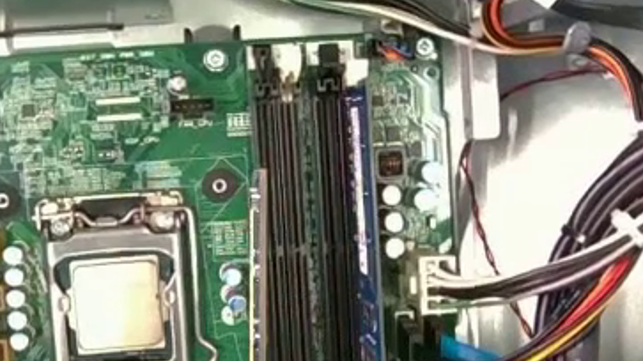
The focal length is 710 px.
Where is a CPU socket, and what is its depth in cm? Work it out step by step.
Pixel: (119, 248)
Endpoints: (52, 302), (193, 289)
Size in the image = sqrt((193 - 52)**2 + (302 - 289)**2) = 142 px
Actual size ~ 4.8 cm
Depth = focal length * actual size / size in the image = 710 * 4.8 / 142 = 24.0 cm
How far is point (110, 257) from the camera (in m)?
0.24
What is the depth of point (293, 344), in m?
0.24
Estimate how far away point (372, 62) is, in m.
0.24
